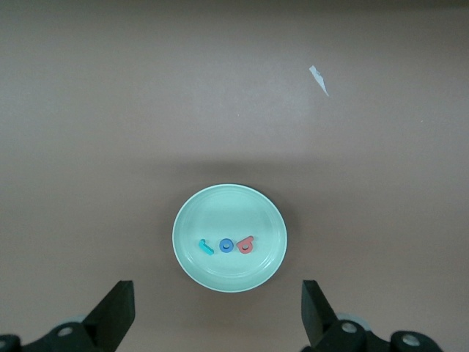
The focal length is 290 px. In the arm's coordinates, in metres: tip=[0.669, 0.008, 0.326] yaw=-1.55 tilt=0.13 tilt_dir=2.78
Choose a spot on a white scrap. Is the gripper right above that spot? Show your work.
White scrap: pixel (318, 79)
Going straight down, the gripper lands at: (240, 173)
Gap right in the image ≈ 0.131 m
Gap up in the image ≈ 0.154 m
Image right, in the arm's axes = (cos(yaw), sin(yaw)) = (cos(-1.55), sin(-1.55)) = (0.021, -1.000)
Image up, in the arm's axes = (-sin(yaw), cos(yaw)) = (1.000, 0.021)
Move = gap right × image right + gap up × image up = 0.131 × (0.021, -1.000) + 0.154 × (1.000, 0.021) = (0.157, -0.128) m
Goal = tip + move = (0.669, 0.008) + (0.157, -0.128) = (0.826, -0.120) m
Length of the move = √(0.157² + (-0.128)²) = 0.203 m
Lined up (within 0.02 m)? 0.203 ≥ 0.02, so no
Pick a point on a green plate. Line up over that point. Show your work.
Green plate: pixel (229, 283)
Going straight down, the gripper lands at: (240, 173)
Gap right in the image ≈ -0.024 m
Gap up in the image ≈ -0.202 m
Image right, in the arm's axes = (cos(yaw), sin(yaw)) = (cos(-1.55), sin(-1.55)) = (0.021, -1.000)
Image up, in the arm's axes = (-sin(yaw), cos(yaw)) = (1.000, 0.021)
Move = gap right × image right + gap up × image up = -0.024 × (0.021, -1.000) + (-0.202) × (1.000, 0.021) = (-0.203, 0.020) m
Goal = tip + move = (0.669, 0.008) + (-0.203, 0.020) = (0.466, 0.028) m
Length of the move = √((-0.203)² + 0.020²) = 0.204 m
Lined up before the move (within 0.02 m)? 0.204 ≥ 0.02, so no
